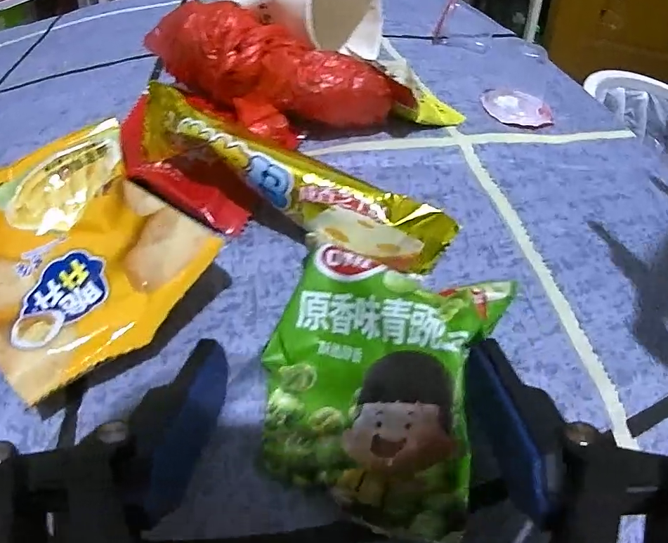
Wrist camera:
Seen from the camera, the spot at pixel x=378, y=332 lies at a depth of 113 millimeters.
The distance from the camera to the spot at pixel x=197, y=112 is 146 millimeters.
Of the spot at pixel x=431, y=97 and the spot at pixel x=319, y=231, the one nearer the lens is the spot at pixel x=319, y=231.
